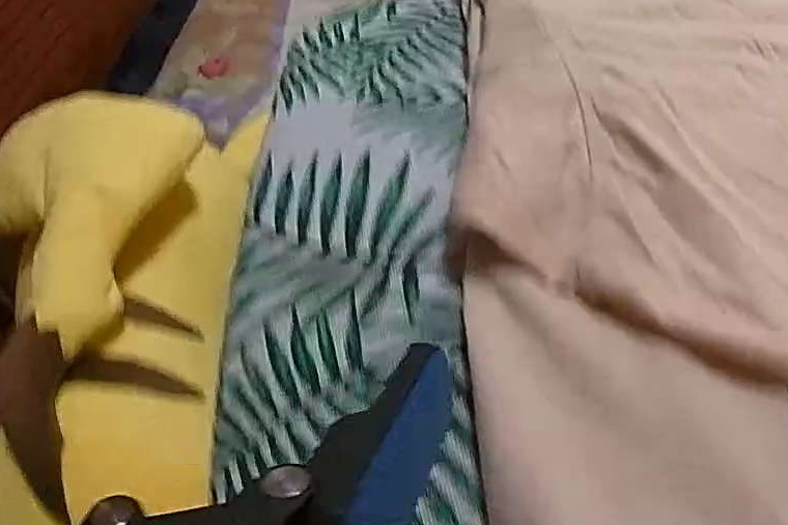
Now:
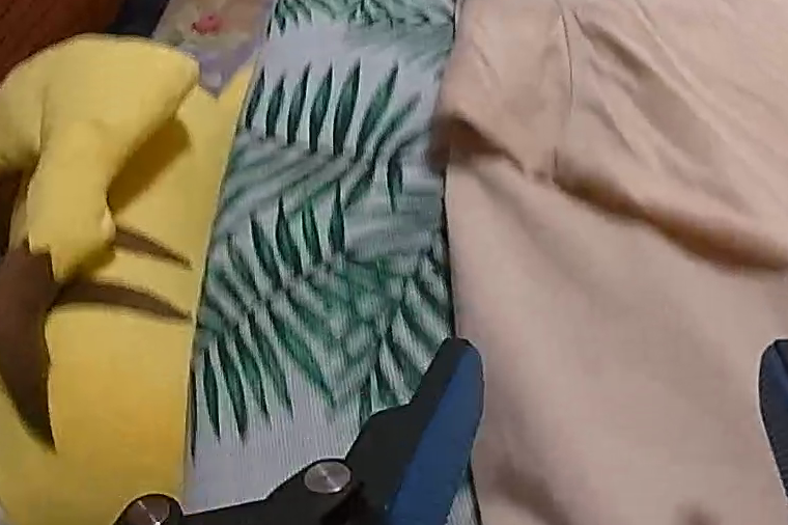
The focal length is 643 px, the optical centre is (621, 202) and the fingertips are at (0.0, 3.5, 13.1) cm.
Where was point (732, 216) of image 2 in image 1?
[754, 330]
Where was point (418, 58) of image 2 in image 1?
[430, 147]
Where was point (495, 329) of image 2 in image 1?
[519, 462]
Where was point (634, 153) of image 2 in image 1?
[654, 262]
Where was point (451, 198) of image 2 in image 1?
[470, 314]
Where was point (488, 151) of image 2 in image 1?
[506, 261]
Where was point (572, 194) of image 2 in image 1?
[593, 307]
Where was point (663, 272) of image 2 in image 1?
[684, 394]
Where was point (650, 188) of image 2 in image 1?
[671, 302]
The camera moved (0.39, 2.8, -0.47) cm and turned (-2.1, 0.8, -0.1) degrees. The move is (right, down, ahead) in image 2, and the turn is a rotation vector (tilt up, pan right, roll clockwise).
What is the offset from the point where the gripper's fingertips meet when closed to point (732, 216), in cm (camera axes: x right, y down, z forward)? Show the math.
Match in image 1: (754, 330)
Lens distortion: small
With the camera's turn undone = (754, 330) rotated by (2.1, -0.8, 0.1) degrees = (744, 306)
Parallax in y = 306 − 216 = 90 px
Pixels from centre = 306 − 202 = 104 px
Depth = (focal length × move down − pixels from centre × move ahead) / parallax = (643 × 2.8 − 104 × (-0.47)) / 90 = (1800.4 − (-48.88)) / 90 = 1849.28 / 90 = 20.5 cm
Right of the camera = (x − centre x) × depth / focal length = (732 − 621) × 20.5 / 643 = 3.5 cm
Down from the camera = (y − centre y) × depth / focal length = (216 − 202) × 20.5 / 643 = 0.4 cm
Offset = (right, down, depth) − fingertips = (3.5, 0.4, 20.5) − (0.0, 3.5, 13.1) = (3.5, -3.1, 7.4) cm
Between the fingers? no
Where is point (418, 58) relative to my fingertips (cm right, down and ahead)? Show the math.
Match in image 1: (430, 147)
Lens distortion: too large to triangulate
Depth by eye ≈ 25.0 cm
Right of the camera ≈ -8.3 cm
Down from the camera ≈ -5.9 cm
Offset = (right, down, depth) − fingertips = (-8.3, -5.9, 25.0) − (0.0, 3.5, 13.1) = (-8.3, -9.4, 11.9) cm
Between the fingers? no
